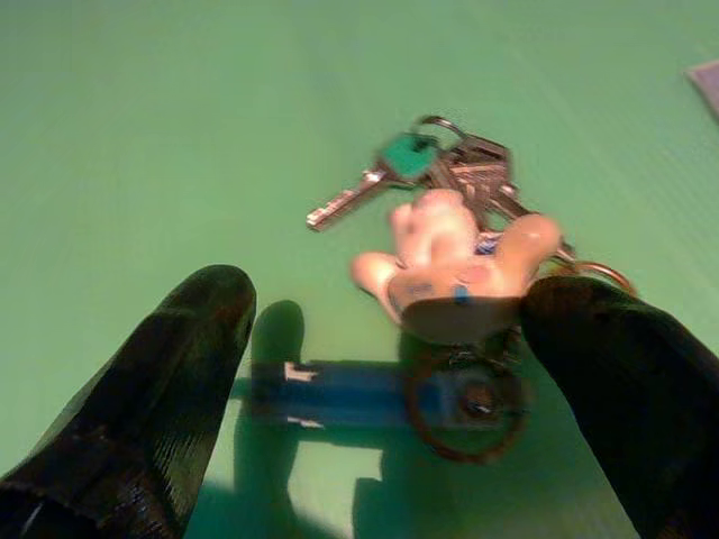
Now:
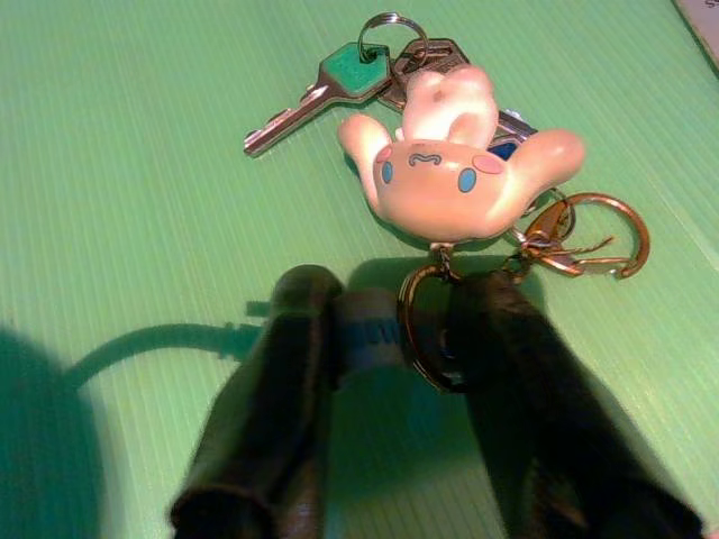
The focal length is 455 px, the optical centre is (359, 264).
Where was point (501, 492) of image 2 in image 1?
on the gripper
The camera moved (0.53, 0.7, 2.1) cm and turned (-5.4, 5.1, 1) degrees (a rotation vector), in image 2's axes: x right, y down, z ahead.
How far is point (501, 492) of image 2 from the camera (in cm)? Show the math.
In image 1: it moves with the camera, so can't triangulate
Depth by eye ≈ 7.6 cm
